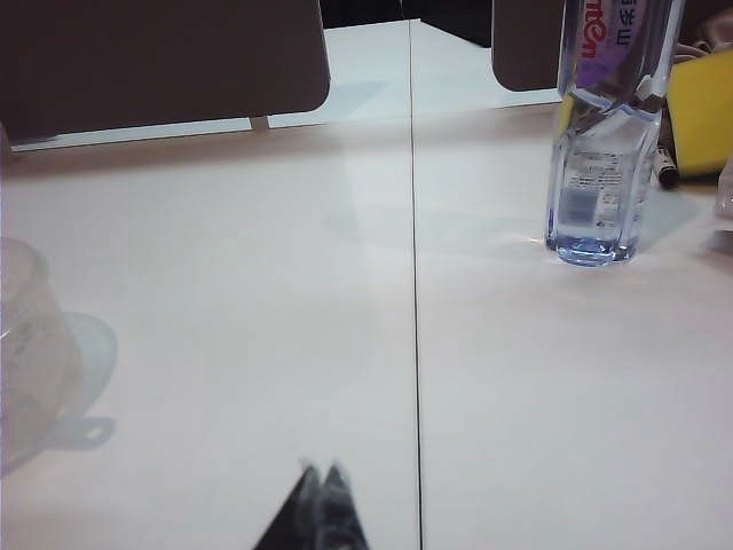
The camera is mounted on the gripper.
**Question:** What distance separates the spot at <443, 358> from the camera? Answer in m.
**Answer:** 0.306 m

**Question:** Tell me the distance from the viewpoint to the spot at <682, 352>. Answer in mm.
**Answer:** 290 mm

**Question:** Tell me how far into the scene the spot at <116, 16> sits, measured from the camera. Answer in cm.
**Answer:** 60.6 cm

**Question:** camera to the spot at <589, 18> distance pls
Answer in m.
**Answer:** 0.287 m

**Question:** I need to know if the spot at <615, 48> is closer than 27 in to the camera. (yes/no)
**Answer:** yes

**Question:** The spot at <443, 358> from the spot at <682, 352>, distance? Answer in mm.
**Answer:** 131 mm

